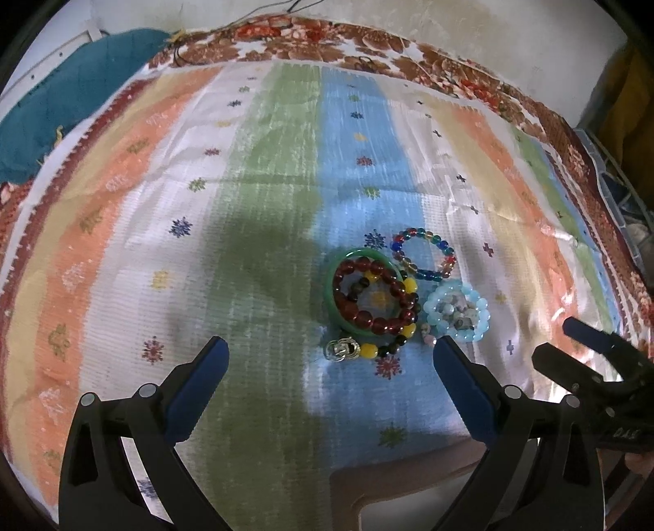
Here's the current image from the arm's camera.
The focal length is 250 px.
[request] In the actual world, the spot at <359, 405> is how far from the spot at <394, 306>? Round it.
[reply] ~9 cm
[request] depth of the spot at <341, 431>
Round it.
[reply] ~16 cm
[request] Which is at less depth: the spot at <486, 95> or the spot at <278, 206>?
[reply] The spot at <278, 206>
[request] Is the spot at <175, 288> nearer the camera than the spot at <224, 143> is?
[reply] Yes
